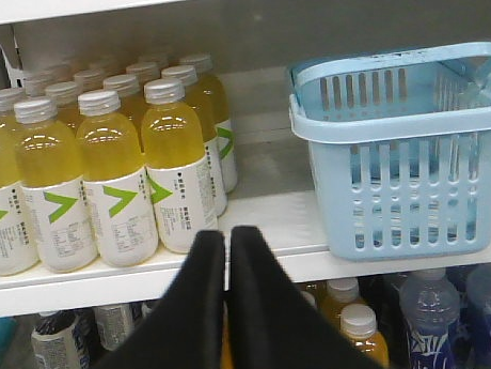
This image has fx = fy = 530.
With the gripper as reference, the basket handle sits to the right.
Relative to the gripper, the light blue basket is on the right.
